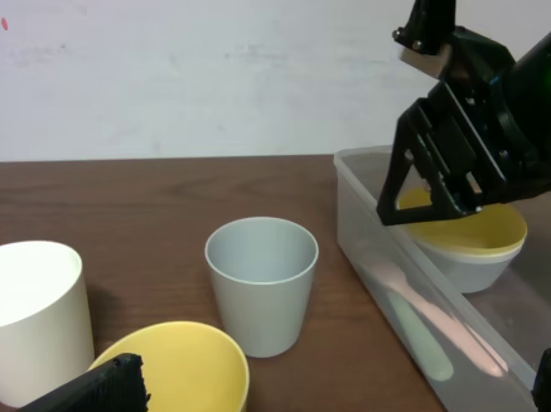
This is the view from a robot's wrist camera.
Q1. Suppose a hand passes sideways just in front of the lens, blocking the yellow cup at pixel (196,364) later than the white cup at pixel (19,284). From which side, right or left, did it enter?
A1. left

Q2. If the gripper's shell got scuffed by the white cup at pixel (19,284), which side, right or left in the camera's view, would the scuff most likely be on?
A2. left

Q3. Judging by the camera image, is 'the gripper is not to the left of the yellow cup at pixel (196,364)' false or true?
A3. true

